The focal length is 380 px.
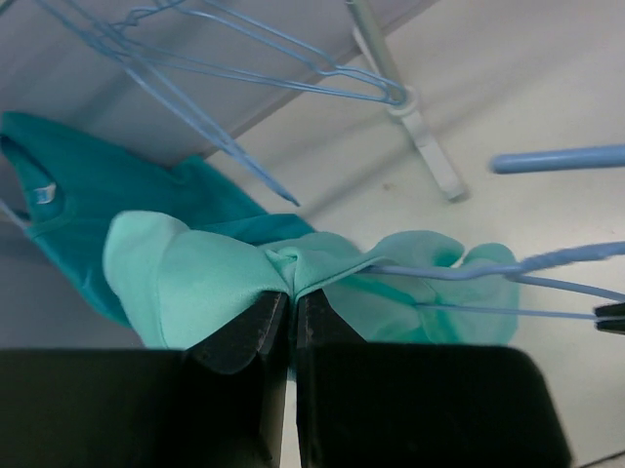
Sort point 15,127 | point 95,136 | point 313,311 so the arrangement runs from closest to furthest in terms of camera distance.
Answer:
point 313,311 → point 15,127 → point 95,136

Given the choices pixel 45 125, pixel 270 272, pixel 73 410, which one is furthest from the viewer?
pixel 45 125

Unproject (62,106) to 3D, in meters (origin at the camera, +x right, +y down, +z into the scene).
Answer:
(-0.386, -0.210, 0.593)

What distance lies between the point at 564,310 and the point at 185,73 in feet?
2.20

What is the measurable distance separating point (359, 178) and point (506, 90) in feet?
0.86

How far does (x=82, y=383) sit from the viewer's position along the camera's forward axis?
0.03 meters

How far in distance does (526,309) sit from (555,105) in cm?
30.4

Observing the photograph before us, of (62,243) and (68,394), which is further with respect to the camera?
(62,243)

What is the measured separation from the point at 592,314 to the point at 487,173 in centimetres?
23.4

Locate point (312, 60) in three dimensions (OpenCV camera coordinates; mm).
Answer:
(6, -330, 701)

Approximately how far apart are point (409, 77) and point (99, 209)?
21.46 inches

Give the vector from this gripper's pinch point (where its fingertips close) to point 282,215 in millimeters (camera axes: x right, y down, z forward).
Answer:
(-40, -58, 515)

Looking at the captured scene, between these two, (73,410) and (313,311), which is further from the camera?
(313,311)

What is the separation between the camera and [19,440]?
0.03 metres

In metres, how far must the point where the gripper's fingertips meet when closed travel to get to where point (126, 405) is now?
0.11

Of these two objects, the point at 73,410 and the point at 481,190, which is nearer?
the point at 73,410

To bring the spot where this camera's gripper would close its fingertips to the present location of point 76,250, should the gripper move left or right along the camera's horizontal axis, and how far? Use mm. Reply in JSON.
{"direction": "left", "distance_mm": 260}

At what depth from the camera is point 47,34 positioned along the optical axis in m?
0.50

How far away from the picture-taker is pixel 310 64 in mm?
704

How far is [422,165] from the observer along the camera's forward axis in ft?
2.01

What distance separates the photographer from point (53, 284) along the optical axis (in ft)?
1.93

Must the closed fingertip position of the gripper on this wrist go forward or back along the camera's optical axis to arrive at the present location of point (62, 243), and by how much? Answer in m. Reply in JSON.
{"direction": "forward", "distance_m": 0.273}

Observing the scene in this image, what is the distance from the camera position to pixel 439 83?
634 mm

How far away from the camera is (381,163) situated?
63.9 cm

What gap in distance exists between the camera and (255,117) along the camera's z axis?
2.510ft

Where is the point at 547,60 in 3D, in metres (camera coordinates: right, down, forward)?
(0.365, -0.274, 0.576)

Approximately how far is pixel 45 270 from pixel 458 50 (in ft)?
2.49
